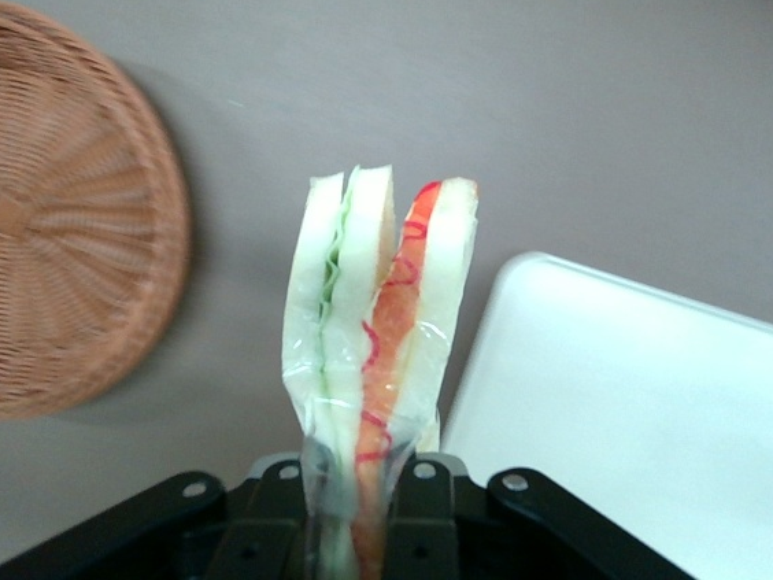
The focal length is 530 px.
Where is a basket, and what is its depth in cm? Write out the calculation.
Position in the image: (78, 213)
Edge pixels: (76, 37), (76, 403)
Span in the image = 403 − 37 = 366 px
True span ≈ 25.3 cm
Distance = focal length × true span / span in the image = 530 × 25.3 / 366 = 36.6 cm
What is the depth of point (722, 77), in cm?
42.9
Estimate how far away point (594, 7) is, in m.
0.416
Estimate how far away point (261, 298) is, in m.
0.434
